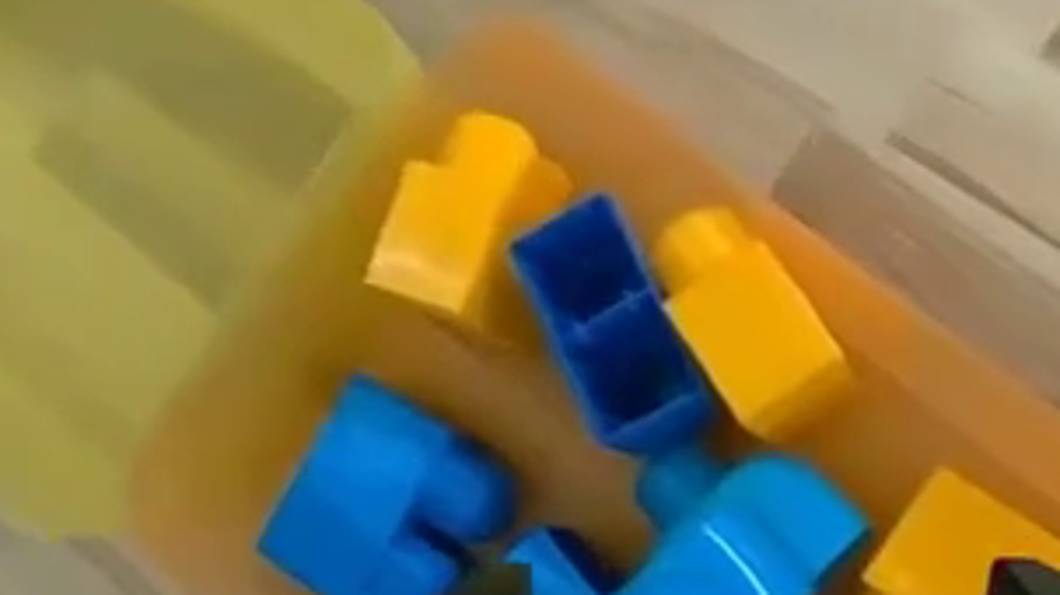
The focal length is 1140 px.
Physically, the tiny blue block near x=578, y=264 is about 7.0 centimetres in length.
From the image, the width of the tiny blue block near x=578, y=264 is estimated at 3.2 centimetres.
